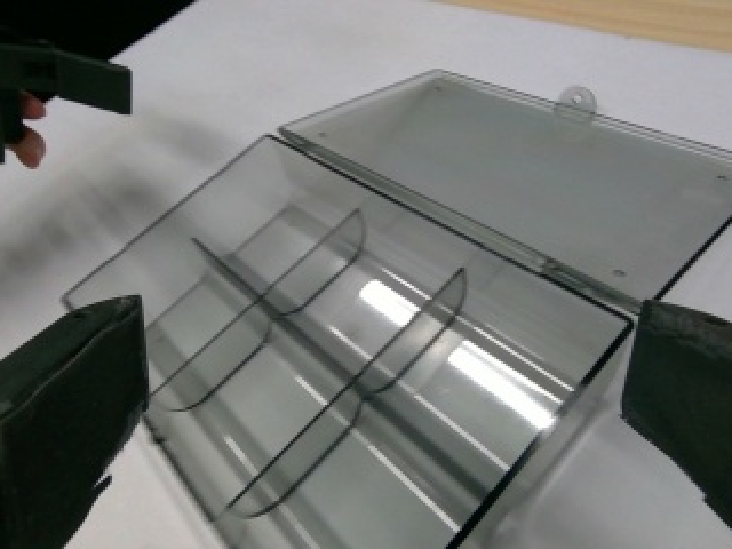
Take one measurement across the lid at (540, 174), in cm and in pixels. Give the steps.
Real span ≈ 20.9 cm
Edge pixels: (351, 102), (710, 240)
Span in the image = sqrt((710 - 351)^2 + (240 - 102)^2) = 385 px
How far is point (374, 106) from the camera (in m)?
0.31
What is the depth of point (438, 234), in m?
0.18
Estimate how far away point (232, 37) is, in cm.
43.4
